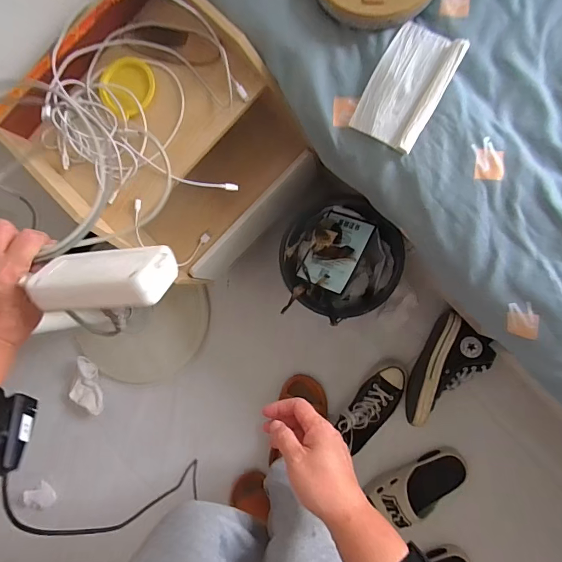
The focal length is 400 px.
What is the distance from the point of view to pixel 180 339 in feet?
3.50

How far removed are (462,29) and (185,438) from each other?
41.40 inches

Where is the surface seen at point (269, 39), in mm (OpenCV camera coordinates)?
(-16, -346, 576)

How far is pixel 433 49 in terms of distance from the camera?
21.01 inches

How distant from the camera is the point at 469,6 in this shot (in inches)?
21.07

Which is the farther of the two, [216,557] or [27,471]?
[27,471]

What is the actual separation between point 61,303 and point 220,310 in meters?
0.69

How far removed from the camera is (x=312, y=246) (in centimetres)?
78.0

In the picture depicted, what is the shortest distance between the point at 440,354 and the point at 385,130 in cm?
55.5

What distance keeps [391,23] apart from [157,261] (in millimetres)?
452

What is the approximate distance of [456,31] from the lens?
1.757 ft

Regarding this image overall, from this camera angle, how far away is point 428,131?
1.771 feet

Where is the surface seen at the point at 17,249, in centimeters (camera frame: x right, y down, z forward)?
(-24.5, -2.9, 37.5)

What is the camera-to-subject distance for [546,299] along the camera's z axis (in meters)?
0.53

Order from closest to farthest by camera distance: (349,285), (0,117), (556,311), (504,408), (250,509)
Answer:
(556,311), (0,117), (349,285), (250,509), (504,408)

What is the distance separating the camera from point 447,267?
58.4 cm

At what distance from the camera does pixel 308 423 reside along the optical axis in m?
0.42

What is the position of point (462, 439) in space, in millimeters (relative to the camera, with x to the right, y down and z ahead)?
(498, 435, 1103)

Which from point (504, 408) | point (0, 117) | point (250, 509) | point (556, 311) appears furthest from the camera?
point (504, 408)

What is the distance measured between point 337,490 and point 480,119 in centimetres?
49.0

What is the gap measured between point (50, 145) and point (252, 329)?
1.984ft

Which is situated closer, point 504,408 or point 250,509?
point 250,509

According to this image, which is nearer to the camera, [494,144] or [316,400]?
[494,144]
